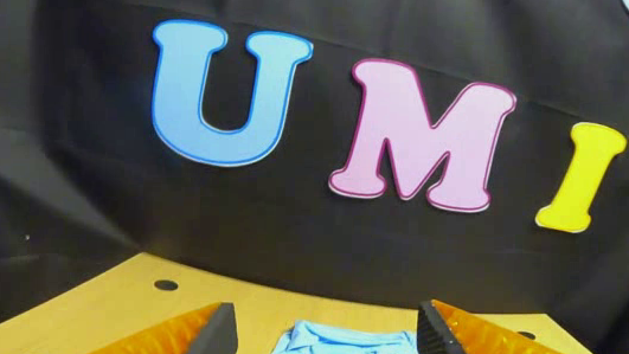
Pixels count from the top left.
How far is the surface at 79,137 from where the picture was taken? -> 0.796 m.
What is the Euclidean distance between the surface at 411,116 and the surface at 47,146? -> 0.858 m.
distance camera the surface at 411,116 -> 0.752 m.
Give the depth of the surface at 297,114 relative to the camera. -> 0.771 m.
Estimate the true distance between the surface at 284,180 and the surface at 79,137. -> 0.514 m.
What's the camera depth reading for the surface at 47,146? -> 0.775 m.
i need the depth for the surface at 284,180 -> 0.803 m.
